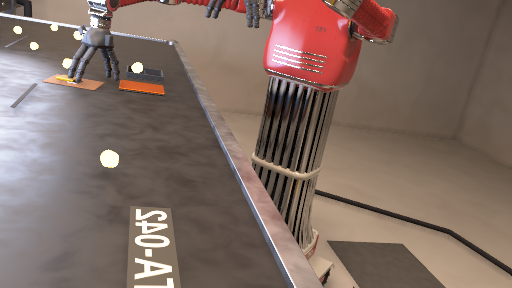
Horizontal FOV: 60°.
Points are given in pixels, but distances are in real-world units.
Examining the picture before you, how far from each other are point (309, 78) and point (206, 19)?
10.436 feet

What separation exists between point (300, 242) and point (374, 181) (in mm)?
1977

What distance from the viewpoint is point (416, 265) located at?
7.985ft

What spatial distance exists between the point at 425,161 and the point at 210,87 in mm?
2360

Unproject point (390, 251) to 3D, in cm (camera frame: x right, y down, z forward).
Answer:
(76.6, 61.3, 253.0)

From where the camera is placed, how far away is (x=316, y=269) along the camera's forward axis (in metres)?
1.977

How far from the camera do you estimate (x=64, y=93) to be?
4.009ft

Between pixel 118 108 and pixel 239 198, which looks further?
pixel 118 108

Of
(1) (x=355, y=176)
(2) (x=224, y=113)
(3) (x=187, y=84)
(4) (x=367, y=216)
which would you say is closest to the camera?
(3) (x=187, y=84)

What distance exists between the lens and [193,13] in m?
4.465

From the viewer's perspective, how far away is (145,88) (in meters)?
1.418

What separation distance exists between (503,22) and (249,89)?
3099 millimetres

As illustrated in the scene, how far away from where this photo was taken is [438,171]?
13.988 ft

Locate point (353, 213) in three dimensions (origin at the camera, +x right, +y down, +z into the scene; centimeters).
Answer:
(64.8, 46.2, 295.3)

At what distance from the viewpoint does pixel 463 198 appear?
365.9cm

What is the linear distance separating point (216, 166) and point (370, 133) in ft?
14.873

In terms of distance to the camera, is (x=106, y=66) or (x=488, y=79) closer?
(x=106, y=66)

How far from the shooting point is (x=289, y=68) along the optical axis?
5.296ft

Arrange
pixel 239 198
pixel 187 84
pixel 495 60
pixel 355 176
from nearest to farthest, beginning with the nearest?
1. pixel 239 198
2. pixel 187 84
3. pixel 355 176
4. pixel 495 60

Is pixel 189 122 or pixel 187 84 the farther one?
pixel 187 84

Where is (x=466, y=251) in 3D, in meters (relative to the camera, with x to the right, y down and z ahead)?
(1.296, 0.662, 2.734)

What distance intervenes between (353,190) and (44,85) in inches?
99.90

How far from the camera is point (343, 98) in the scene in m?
5.183
